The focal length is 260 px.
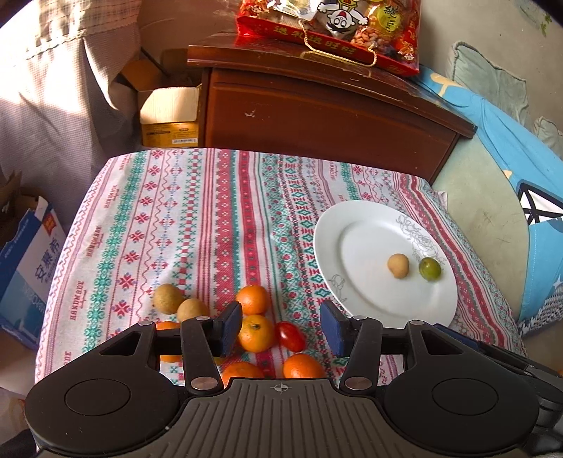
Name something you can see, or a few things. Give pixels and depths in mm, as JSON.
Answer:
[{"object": "white plate", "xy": [355, 246], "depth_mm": 306}, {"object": "red snack bag", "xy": [334, 28], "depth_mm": 383}, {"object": "small brown fruit", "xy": [397, 265], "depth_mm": 284}, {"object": "dark wooden cabinet", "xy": [327, 116], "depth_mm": 355}, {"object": "green fruit", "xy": [430, 268], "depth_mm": 289}, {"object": "red tomato", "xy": [290, 336], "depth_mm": 207}]

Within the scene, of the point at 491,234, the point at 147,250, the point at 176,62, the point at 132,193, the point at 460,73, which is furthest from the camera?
the point at 176,62

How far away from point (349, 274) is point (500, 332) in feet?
0.821

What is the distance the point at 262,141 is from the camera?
379mm

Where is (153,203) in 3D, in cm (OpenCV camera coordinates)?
(-15.6, -4.9, 28.8)

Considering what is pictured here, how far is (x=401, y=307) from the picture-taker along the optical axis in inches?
10.33

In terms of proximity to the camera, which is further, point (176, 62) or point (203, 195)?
point (176, 62)

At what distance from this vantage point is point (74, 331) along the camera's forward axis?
168 mm

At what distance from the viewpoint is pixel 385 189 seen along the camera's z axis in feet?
1.343

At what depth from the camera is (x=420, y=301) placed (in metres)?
0.273

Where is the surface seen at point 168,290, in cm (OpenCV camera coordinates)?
(-9.3, 3.9, 19.7)

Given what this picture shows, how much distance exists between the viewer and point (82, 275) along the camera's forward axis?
20.2 centimetres

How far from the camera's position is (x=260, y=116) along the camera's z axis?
0.346 m

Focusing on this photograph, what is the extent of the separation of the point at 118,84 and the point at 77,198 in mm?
243

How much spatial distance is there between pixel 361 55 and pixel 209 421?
24.05 inches

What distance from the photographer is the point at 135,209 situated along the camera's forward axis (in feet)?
0.904

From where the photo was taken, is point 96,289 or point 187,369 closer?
point 187,369

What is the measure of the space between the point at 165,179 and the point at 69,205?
304 millimetres
